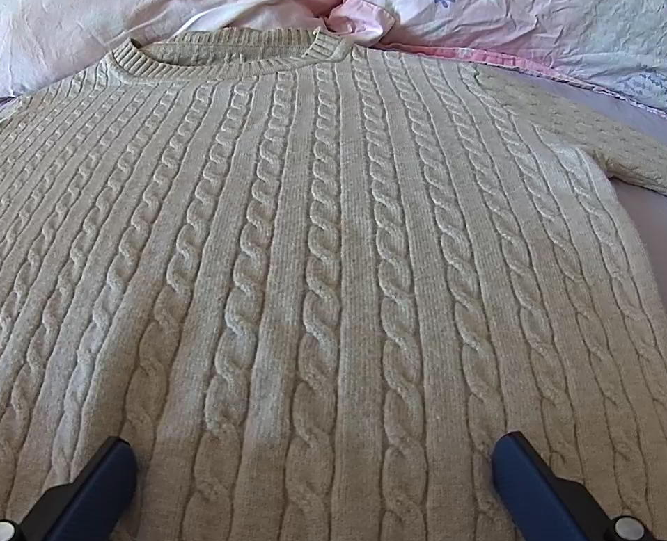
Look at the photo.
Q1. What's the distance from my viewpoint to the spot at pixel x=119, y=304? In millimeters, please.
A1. I'd say 149 millimeters.

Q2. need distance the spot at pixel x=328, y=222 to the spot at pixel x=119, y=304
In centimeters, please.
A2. Close to 9.3 centimeters.

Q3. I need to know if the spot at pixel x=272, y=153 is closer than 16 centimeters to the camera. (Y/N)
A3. N

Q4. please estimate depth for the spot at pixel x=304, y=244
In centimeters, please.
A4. Close to 17.4 centimeters.

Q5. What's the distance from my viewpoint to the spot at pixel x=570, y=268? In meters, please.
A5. 0.168 meters or so.

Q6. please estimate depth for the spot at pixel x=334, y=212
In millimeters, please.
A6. The spot at pixel x=334, y=212 sits about 189 millimeters away.

